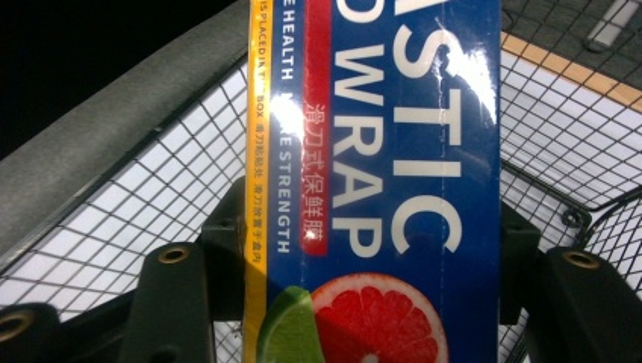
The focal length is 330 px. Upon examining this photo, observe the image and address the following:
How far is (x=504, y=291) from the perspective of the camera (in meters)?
0.067

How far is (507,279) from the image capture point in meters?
0.067

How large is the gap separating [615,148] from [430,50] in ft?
1.078

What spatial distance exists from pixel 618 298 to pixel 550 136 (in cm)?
29.0

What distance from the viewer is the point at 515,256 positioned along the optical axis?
6.6 centimetres

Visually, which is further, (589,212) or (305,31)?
(589,212)

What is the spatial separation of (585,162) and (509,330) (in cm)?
14.3

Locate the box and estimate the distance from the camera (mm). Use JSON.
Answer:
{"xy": [379, 188], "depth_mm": 59}

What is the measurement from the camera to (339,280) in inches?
2.36

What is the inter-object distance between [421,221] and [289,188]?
2.4cm

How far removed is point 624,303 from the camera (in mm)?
51

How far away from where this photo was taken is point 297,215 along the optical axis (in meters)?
0.059

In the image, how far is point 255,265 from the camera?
0.061 m

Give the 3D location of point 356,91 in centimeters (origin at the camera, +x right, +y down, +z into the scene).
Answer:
(0.6, -1.6, 5.9)

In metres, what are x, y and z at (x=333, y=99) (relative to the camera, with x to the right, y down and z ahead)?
(0.002, -0.015, 0.059)

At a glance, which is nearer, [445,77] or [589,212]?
[445,77]

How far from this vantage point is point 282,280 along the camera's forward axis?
0.198ft
